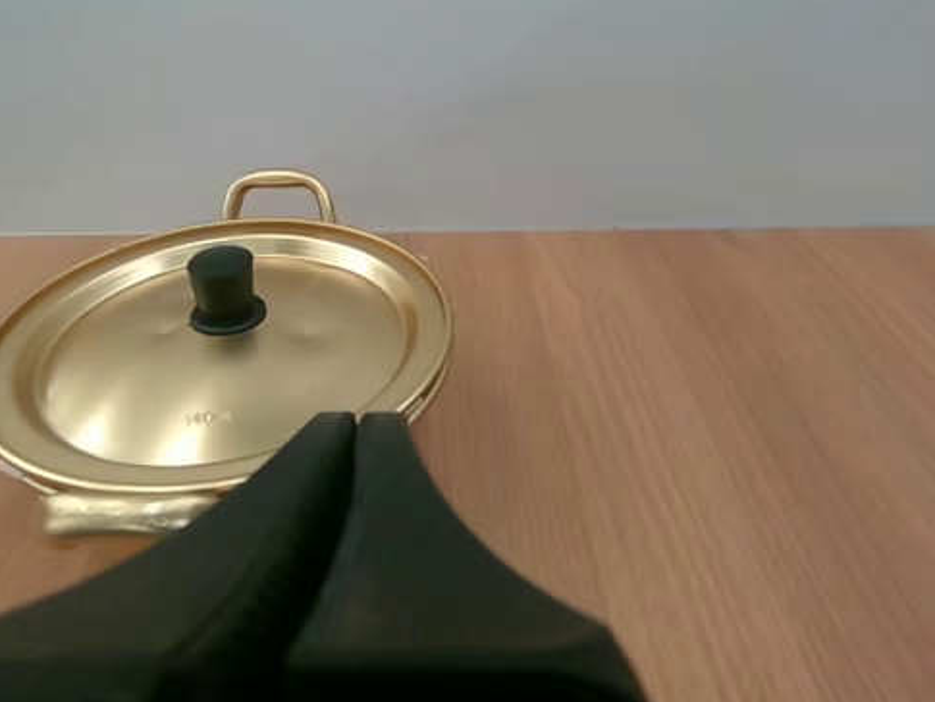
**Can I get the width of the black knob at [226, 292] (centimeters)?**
The width of the black knob at [226, 292] is 2.0cm.

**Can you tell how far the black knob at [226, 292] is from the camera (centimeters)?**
The black knob at [226, 292] is at a depth of 25.8cm.

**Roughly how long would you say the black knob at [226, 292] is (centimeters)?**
Taking its longest dimension, the black knob at [226, 292] measures about 3.2cm.

